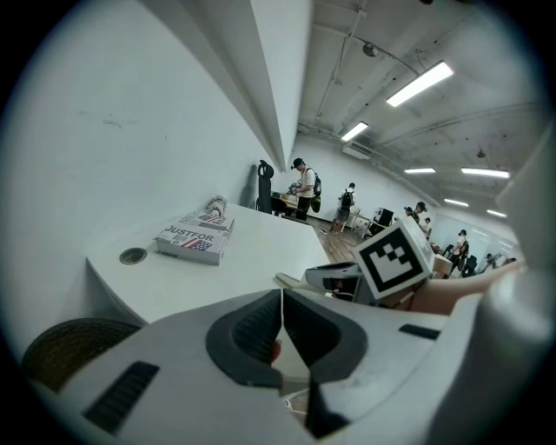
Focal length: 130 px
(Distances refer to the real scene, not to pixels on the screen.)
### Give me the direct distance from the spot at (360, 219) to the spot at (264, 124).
191.1 in

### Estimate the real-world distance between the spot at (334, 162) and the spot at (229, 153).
188.7 in

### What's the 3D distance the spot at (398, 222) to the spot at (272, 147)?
83.1 in

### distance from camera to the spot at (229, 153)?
28.2 in

